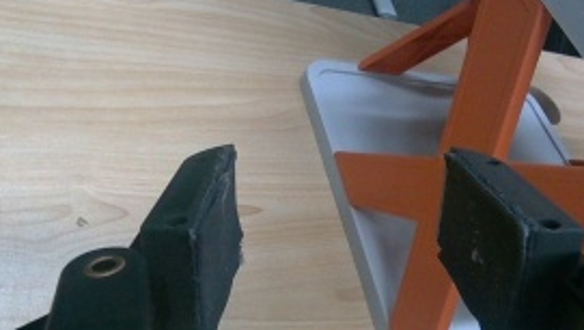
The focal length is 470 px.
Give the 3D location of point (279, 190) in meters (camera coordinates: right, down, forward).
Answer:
(-0.008, 0.015, 0.277)

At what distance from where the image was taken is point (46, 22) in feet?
0.928

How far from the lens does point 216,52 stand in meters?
0.323

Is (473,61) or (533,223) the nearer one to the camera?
(533,223)

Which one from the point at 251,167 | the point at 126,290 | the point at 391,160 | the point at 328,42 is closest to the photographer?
the point at 126,290

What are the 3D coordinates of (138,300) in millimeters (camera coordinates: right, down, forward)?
(-20, 18, 62)

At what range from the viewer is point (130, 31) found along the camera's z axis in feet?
1.001

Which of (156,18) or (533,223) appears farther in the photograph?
(156,18)

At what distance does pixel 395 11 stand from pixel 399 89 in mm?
1363

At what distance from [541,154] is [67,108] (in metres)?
0.365

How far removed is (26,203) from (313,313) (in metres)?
0.149

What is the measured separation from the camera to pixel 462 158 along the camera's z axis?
0.099m

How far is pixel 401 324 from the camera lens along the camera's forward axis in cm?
23.1

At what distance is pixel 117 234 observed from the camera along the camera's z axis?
8.93 inches

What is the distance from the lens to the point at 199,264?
7.7 centimetres

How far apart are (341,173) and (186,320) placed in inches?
8.41

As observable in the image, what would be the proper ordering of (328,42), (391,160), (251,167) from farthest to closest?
(328,42) > (251,167) > (391,160)

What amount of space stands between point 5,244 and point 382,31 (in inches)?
13.24

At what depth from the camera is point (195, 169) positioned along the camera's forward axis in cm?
9.6

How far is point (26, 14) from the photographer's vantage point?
11.09 inches

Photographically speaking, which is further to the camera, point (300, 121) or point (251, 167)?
point (300, 121)

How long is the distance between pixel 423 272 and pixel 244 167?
119mm

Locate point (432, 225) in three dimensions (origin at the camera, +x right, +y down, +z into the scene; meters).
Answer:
(0.065, 0.028, 0.216)
